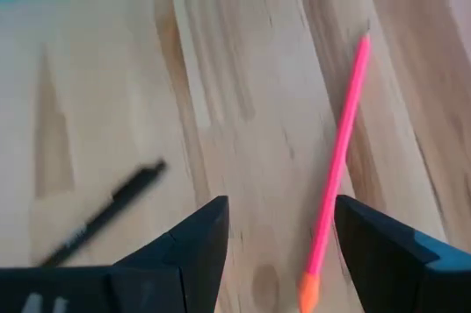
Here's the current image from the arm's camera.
Query: Which horizontal direction in the camera image points from the pink stick at (336, 167) toward the black pen at (104, 215): left or right?
Result: left
Query: Turning the image 90 degrees clockwise, in which half would the pink stick at (336, 167) land, bottom or top?
Result: bottom
Query: If you scatter-plot the objects' pixel coordinates on matplotlib's default y-up axes without inverting them, which of the black pen at (104, 215) or the pink stick at (336, 167) is plotted higher?
Result: the black pen
Query: From the wrist camera's view, on which side of the gripper, right or left, could another object sit while sharing the black pen at (104, 215)'s side?
Result: left
